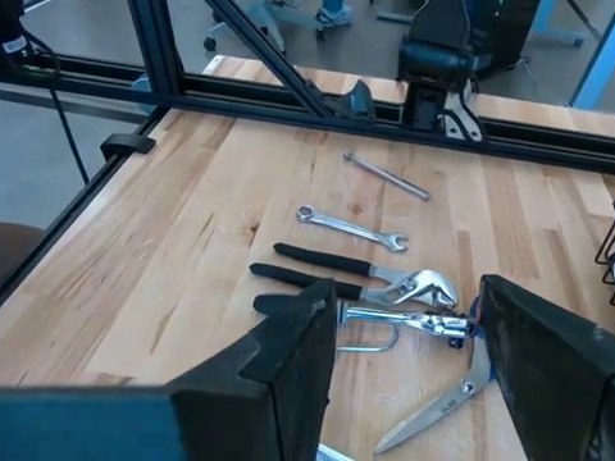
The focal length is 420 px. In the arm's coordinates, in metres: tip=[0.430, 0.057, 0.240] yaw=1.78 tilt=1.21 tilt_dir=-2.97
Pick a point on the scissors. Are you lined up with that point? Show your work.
Scissors: at (451, 389)
Where the gripper would land, going straight down: below the image
Offset right in the image ≈ 0.085 m
Offset up in the image ≈ 0.096 m
Image right, in the arm's axes = (cos(yaw), sin(yaw)) = (cos(1.78), sin(1.78)) = (-0.208, 0.978)
Image up, in the arm's axes = (-sin(yaw), cos(yaw)) = (-0.978, -0.208)
Move = offset right × image right + offset up × image up = 0.085 × (-0.208, 0.978) + 0.096 × (-0.978, -0.208) = (-0.112, 0.063) m
Goal = tip + move = (0.430, 0.057) + (-0.112, 0.063) = (0.318, 0.120) m
Length of the move = √((-0.112)² + 0.063²) = 0.129 m
Lined up (within 0.02 m)? 0.129 ≥ 0.02, so no
